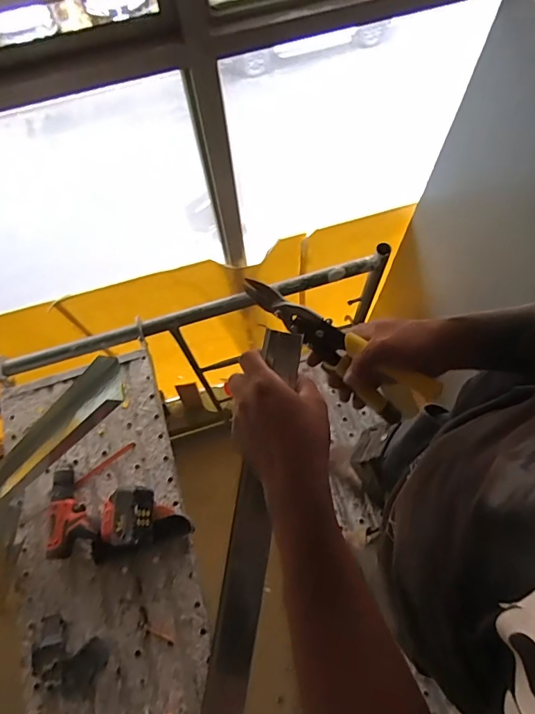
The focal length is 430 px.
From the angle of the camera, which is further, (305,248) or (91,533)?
(305,248)

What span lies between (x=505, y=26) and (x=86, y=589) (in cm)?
148.0

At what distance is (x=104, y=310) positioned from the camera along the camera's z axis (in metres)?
1.483

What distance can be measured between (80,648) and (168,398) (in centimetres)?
160.7

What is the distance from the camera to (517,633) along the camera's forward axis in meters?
0.238

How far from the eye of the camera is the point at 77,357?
3.773 ft

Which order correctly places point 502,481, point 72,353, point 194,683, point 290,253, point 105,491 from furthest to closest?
point 290,253
point 72,353
point 105,491
point 194,683
point 502,481

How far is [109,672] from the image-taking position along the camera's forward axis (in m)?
0.867

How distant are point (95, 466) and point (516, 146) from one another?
4.438 feet

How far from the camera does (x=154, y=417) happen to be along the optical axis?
1.049 m

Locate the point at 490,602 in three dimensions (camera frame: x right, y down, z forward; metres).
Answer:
(0.142, 0.157, 0.275)

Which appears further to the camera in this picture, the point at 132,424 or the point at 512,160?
the point at 512,160

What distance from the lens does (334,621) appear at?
316mm

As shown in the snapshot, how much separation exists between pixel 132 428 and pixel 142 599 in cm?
37.1

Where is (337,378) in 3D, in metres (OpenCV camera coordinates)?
(0.085, 0.025, 0.519)

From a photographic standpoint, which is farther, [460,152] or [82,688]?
[460,152]

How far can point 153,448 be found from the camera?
3.339 ft

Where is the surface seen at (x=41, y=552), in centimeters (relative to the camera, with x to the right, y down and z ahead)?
(-50.0, 43.1, 95.3)

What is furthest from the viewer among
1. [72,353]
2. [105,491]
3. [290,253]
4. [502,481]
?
[290,253]

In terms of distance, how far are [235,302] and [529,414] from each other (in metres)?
0.925

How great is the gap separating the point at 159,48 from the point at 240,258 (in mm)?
679

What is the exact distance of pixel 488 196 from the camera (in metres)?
1.302

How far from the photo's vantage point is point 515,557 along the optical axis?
267 mm
